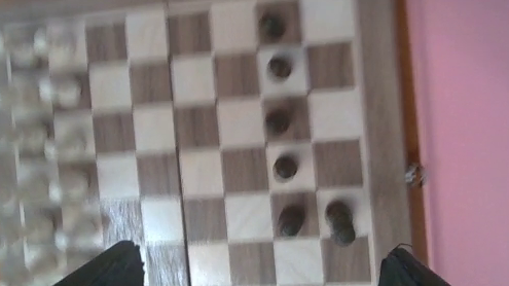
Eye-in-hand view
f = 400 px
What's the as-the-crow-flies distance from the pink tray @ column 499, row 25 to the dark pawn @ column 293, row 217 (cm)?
18.2

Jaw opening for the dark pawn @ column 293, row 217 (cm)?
1.6

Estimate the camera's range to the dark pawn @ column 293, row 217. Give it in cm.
25.5

